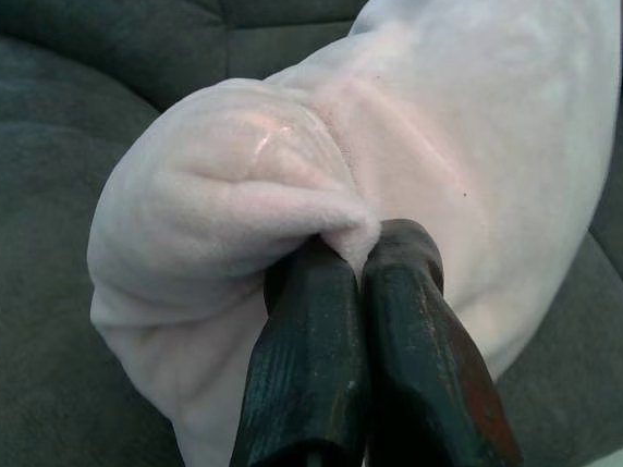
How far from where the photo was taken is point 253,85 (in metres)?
0.110

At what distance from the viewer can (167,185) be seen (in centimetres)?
7.9

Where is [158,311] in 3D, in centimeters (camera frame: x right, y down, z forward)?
(-3.7, 1.9, 10.6)

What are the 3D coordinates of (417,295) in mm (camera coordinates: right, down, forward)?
(16, 9, 66)

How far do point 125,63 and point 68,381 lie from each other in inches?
14.14

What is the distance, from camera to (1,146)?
0.358m

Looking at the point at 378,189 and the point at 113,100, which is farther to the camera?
the point at 113,100

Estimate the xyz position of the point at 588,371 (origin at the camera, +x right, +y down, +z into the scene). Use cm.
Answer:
(28.3, 14.1, 44.6)

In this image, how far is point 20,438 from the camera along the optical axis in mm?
236

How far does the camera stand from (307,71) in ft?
0.459

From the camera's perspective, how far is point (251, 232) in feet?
0.251

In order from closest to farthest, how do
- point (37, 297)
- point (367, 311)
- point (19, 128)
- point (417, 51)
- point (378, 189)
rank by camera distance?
point (367, 311)
point (378, 189)
point (417, 51)
point (37, 297)
point (19, 128)

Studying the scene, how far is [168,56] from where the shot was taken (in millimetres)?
494

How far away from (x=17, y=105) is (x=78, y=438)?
1.012 ft

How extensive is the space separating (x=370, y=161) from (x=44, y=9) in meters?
0.469

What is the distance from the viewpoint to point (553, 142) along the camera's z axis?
159 mm

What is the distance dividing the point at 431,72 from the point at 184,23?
42.9 centimetres

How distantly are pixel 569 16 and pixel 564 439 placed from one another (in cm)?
41.0

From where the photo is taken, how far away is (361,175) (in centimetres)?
11.0

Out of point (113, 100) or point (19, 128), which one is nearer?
point (19, 128)

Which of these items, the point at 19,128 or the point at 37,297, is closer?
the point at 37,297

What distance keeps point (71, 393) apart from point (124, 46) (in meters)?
0.370

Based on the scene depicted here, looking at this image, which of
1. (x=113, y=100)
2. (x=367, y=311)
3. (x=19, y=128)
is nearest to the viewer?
(x=367, y=311)
